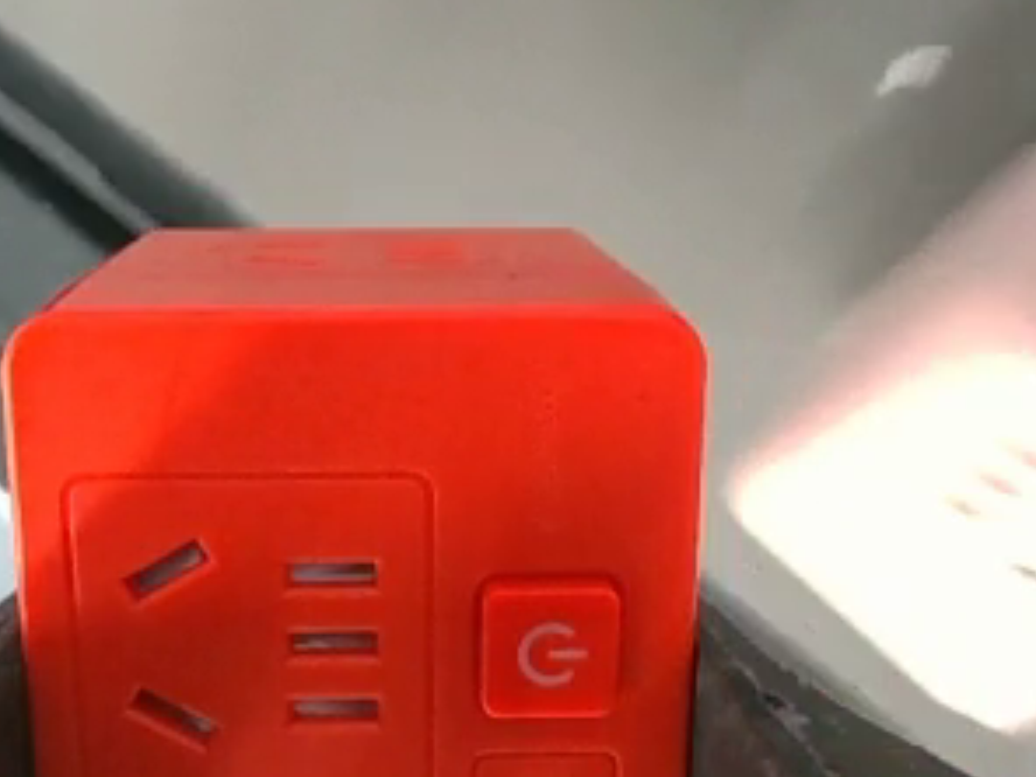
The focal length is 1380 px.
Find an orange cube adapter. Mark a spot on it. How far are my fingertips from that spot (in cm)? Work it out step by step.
Where the fingertips would meet: pixel (371, 607), depth: about 14.9 cm
Orange cube adapter: pixel (355, 488), depth: about 11.1 cm
Ahead = object depth - fingertip depth = 11.1 - 14.9 = -3.8 cm
Right of the fingertips: about 0.0 cm
Down from the fingertips: about -1.5 cm
Total distance = sqrt(ahead^2 + right^2 + down^2) = sqrt((-3.8)^2 + 0.0^2 + (-1.5)^2) = 4.1 cm
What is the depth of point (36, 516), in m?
0.112
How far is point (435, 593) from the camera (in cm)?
11.3
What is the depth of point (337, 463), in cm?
11.0
